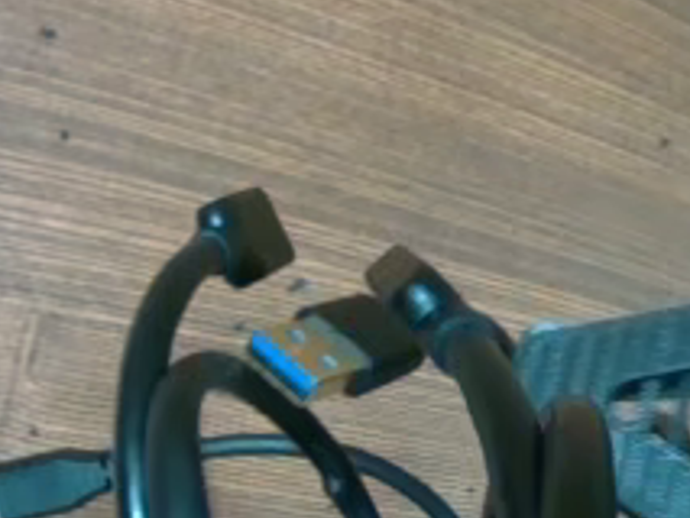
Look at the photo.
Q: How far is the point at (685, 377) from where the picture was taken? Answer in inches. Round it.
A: 5
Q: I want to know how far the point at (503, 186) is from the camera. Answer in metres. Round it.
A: 0.39
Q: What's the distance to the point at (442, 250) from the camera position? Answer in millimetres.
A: 377
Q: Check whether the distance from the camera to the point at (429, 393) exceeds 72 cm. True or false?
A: false
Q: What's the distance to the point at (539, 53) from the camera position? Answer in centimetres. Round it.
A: 41
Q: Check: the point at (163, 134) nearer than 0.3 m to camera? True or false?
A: false
